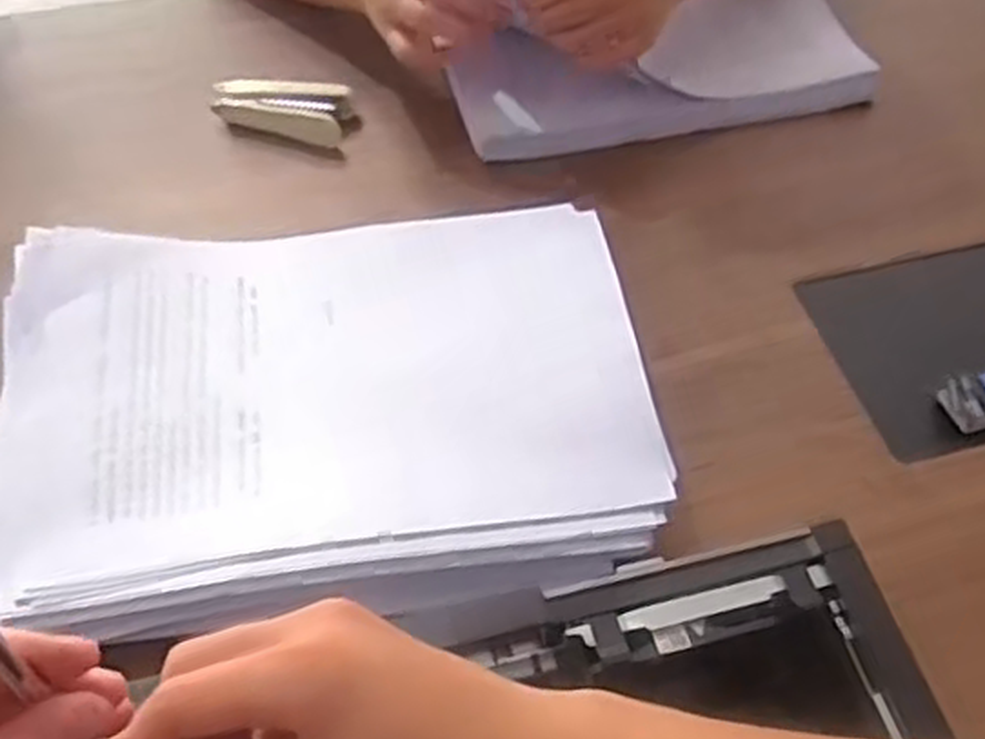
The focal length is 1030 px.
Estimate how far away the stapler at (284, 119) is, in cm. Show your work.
Edges: (210, 107), (358, 118)
True size: about 10.0 cm
Size in pixels = sqrt((358 - 210)^2 + (118 - 107)^2) = 148 px
Depth = focal length * true size / size in pixels = 1030 * 10.0 / 148 = 69.6 cm
